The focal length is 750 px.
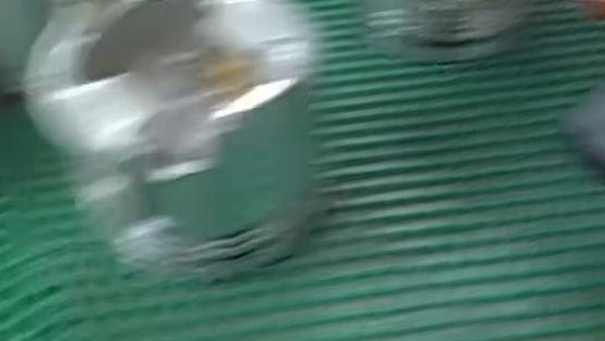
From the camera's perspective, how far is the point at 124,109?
0.996ft

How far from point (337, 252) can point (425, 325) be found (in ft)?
0.180

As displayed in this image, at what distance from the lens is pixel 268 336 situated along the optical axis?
333 mm

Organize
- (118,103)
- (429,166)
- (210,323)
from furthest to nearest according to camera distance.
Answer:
1. (429,166)
2. (210,323)
3. (118,103)

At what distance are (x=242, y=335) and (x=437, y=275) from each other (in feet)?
0.303

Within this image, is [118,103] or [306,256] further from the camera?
[306,256]

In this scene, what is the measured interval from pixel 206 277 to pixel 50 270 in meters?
0.074

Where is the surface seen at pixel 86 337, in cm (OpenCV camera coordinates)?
(-9.5, 7.3, 33.7)

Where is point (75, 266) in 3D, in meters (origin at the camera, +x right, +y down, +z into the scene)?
(-0.107, 0.045, 0.362)

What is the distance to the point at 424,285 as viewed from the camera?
343 mm

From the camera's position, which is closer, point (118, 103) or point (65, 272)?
point (118, 103)

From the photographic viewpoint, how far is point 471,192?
1.219 ft

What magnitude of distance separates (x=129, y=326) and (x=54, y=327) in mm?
33

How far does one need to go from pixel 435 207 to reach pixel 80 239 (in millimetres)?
173

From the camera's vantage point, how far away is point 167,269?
14.08 inches

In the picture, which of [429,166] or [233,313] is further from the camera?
[429,166]

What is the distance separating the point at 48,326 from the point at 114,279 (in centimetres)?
3.5

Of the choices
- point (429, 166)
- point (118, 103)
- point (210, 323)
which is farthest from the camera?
point (429, 166)

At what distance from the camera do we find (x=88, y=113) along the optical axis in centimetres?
30.0

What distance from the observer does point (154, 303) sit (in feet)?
1.139

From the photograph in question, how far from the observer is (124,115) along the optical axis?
11.87 inches

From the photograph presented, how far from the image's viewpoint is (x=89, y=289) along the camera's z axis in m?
0.353

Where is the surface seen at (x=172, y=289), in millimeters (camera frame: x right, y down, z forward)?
(-60, 55, 352)
